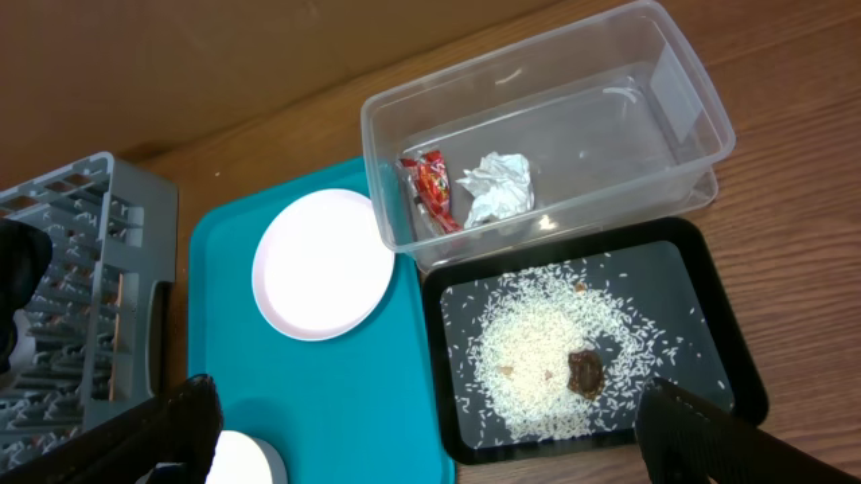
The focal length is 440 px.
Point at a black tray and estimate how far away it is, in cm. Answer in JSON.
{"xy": [659, 250], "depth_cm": 43.1}
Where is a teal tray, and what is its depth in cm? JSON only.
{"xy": [330, 397], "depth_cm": 47.9}
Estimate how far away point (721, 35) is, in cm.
49.3
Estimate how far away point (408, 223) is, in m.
0.491
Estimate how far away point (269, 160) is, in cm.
62.6
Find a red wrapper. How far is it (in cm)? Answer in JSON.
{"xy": [425, 168], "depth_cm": 51.7}
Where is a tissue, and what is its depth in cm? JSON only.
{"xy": [498, 182], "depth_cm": 45.4}
